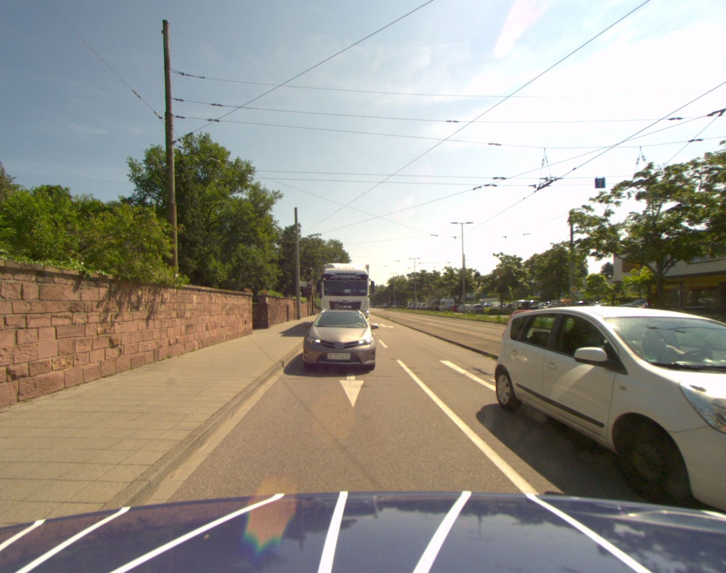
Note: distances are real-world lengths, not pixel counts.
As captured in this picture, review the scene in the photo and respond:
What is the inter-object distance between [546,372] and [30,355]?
7.00m

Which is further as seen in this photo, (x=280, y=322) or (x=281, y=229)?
(x=281, y=229)

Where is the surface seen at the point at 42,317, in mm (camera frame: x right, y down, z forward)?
(-4872, 469, 5221)

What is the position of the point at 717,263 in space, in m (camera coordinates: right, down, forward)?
(27.41, -1.65, 30.01)

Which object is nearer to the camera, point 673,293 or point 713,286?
point 713,286

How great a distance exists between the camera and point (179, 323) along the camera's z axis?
957 cm

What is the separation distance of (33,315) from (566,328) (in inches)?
284

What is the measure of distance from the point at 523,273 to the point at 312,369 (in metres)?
48.4

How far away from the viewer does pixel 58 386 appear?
543cm

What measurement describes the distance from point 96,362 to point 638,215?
96.7 feet

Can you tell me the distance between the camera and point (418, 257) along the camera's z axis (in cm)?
6913

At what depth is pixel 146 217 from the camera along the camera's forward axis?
25.2ft

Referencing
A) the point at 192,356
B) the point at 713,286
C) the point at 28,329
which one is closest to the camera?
the point at 28,329

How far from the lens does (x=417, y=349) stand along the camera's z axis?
46.4 feet

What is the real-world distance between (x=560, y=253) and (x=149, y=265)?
5261 cm

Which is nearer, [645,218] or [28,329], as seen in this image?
[28,329]

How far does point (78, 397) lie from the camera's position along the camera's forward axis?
5.68 m

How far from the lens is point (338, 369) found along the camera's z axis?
9.27 m

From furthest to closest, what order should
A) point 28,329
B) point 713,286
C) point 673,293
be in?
1. point 673,293
2. point 713,286
3. point 28,329

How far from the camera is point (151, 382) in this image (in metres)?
6.82

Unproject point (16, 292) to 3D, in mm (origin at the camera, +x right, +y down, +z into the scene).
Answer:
(-4836, 91, 4809)

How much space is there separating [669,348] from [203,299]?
439 inches

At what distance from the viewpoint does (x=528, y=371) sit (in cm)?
469
